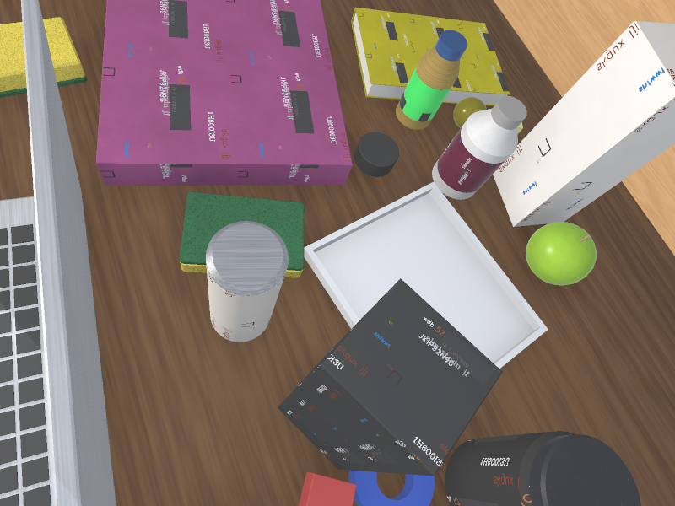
- camera to the box near x=219, y=94 distance pls
[A] 28.1 inches
[B] 18.0 inches
- B
- Please estimate how far the cylinder near x=376, y=154 lies from the can near x=244, y=278.
[A] 10.4 inches
[B] 21.8 inches
- A
- How far is the box near x=219, y=94 from the bottle near x=431, y=81?
[A] 8.8 inches
[B] 15.5 inches
- A
- Estimate the camera's range to the cylinder near x=376, y=154.
[A] 19.4 inches
[B] 29.6 inches
- A
- Camera-to-can near x=244, y=278 range?
[A] 11.1 inches
[B] 17.9 inches
- A
